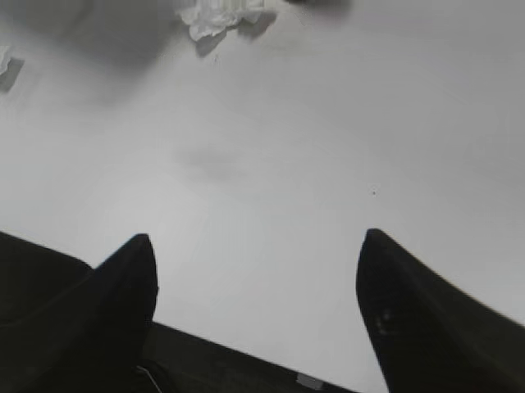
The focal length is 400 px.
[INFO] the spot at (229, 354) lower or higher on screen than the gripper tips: lower
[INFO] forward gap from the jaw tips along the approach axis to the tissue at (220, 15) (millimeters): 327
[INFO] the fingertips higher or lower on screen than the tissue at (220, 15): lower
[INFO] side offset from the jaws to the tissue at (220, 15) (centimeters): 3.3 left
